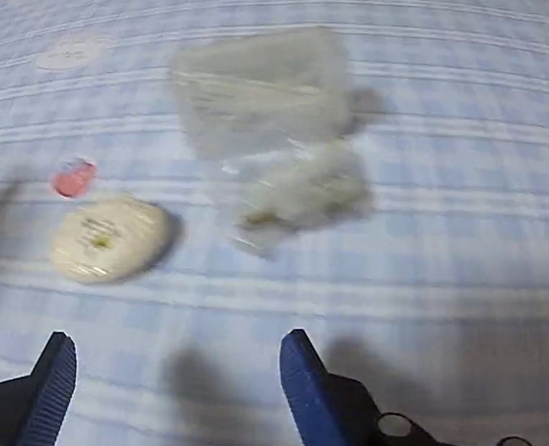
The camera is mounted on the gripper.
* **the round white packet located at (110, 237) distance from lens:** 172 millimetres
* **farther from camera (point (26, 121) vs the table located at (466, 274)):** point (26, 121)
* **depth margin point (194, 36) over point (221, 313):** 129 millimetres
* **point (335, 419) distance from lens:** 85 millimetres
* **point (64, 269) z distance from camera:** 171 millimetres
* **farther from viewpoint point (270, 151) vs point (263, 343):** point (270, 151)
* **direct distance the table located at (466, 274)–the round white packet located at (110, 237):** 147 millimetres
